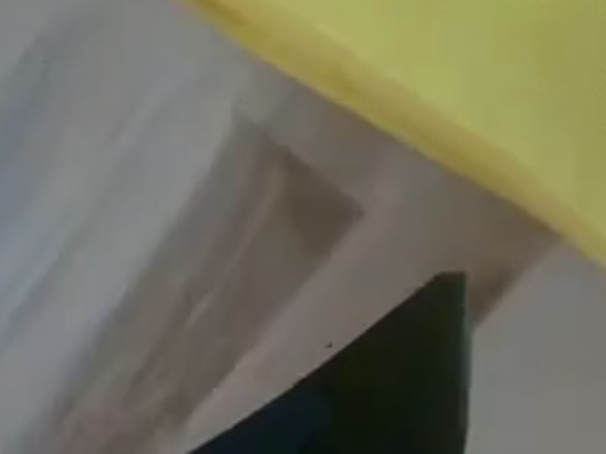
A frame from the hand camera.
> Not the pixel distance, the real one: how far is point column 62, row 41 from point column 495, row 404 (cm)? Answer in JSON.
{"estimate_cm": 14.7}
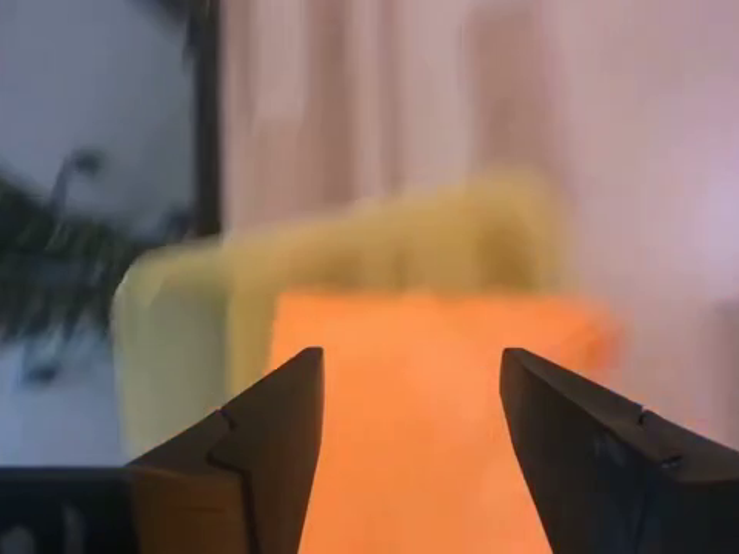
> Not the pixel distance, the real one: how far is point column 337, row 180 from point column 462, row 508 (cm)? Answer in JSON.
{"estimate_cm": 16.4}
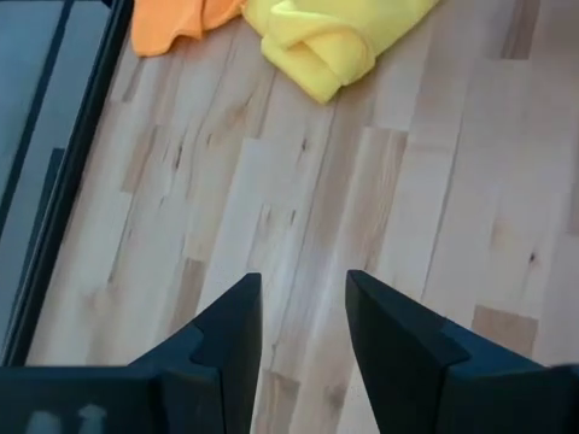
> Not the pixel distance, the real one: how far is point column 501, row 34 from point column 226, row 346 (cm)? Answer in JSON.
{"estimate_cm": 42.2}
